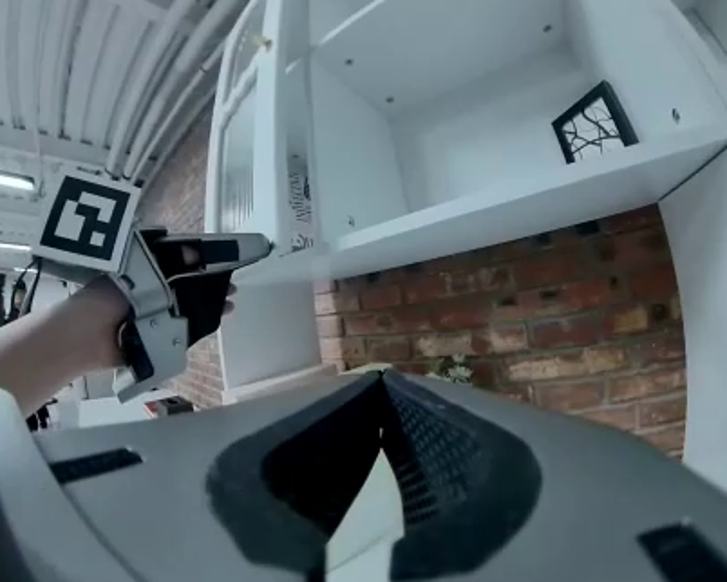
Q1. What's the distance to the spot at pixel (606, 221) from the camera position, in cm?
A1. I'd say 33.3 centimetres.

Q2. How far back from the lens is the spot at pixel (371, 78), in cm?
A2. Somewhere near 37.2 centimetres.

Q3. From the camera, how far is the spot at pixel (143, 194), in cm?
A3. It's 230.6 centimetres away.

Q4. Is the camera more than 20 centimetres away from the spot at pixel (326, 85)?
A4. yes

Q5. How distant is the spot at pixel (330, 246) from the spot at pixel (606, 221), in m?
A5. I get 0.433 metres.

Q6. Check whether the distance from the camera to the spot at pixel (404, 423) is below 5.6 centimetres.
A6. no

